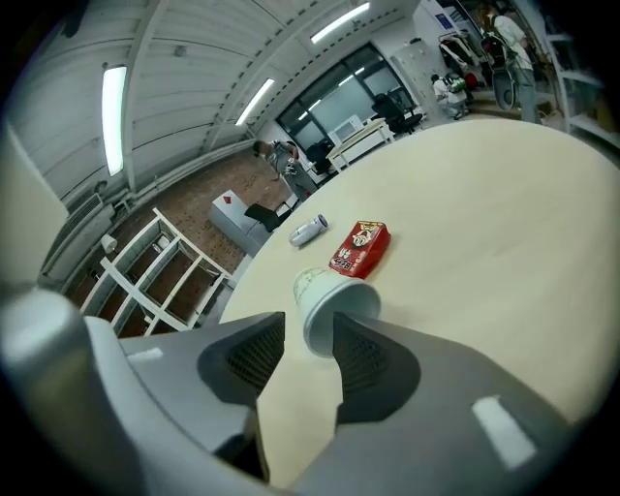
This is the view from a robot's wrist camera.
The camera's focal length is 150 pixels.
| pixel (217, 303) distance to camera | 2.2 metres |
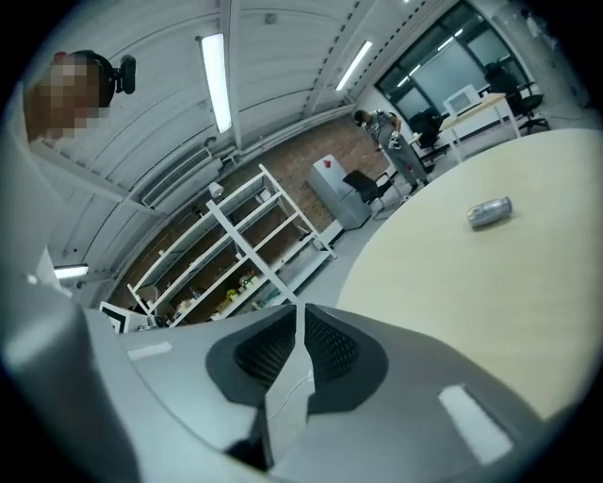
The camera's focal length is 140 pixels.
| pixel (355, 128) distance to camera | 3.6 metres |
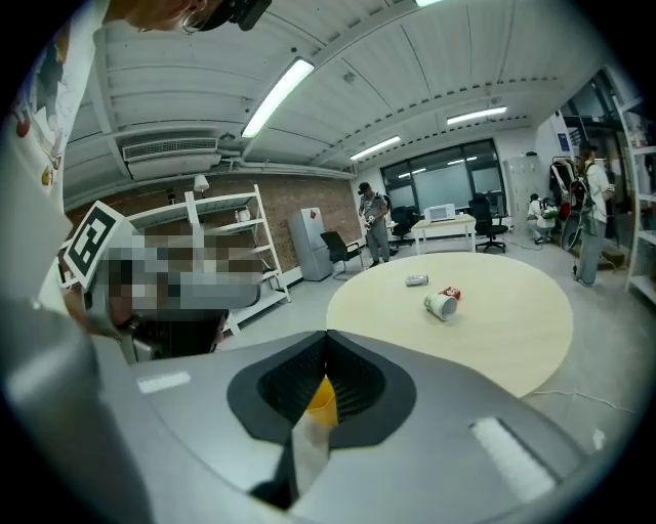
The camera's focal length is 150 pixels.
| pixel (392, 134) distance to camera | 2.9 metres |
